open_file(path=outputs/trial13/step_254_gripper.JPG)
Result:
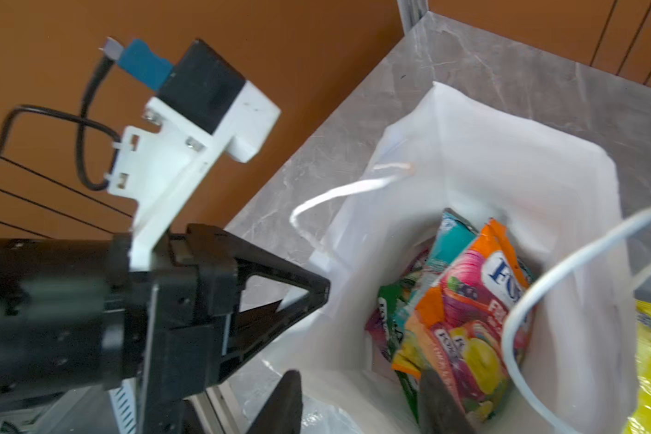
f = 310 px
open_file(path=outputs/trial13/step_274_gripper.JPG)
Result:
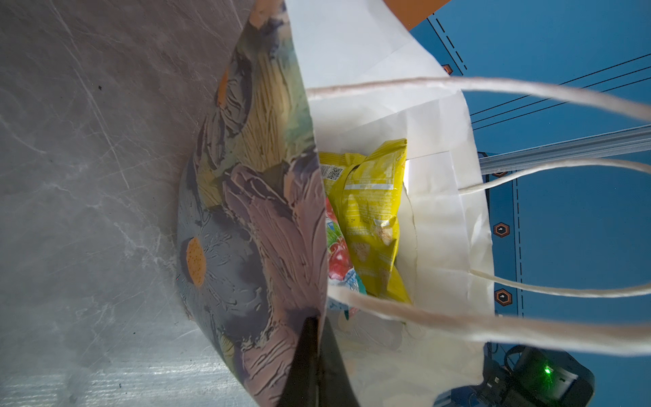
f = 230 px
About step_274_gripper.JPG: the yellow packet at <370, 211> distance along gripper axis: 11.8 centimetres
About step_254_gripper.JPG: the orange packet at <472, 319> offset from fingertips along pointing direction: 15.3 centimetres
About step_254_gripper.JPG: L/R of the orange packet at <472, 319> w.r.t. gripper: right
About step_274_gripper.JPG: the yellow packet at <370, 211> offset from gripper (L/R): 4.6 centimetres to the right
